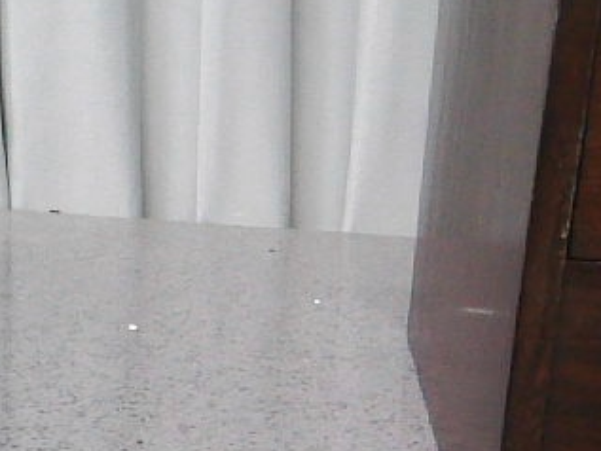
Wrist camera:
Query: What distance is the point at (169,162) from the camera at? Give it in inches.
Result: 30.5 inches or so.
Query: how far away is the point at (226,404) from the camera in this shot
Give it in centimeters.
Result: Somewhere near 43.5 centimeters.
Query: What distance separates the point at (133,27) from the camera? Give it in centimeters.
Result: The camera is 74.9 centimeters from the point at (133,27).
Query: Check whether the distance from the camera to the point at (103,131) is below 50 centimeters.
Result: No.
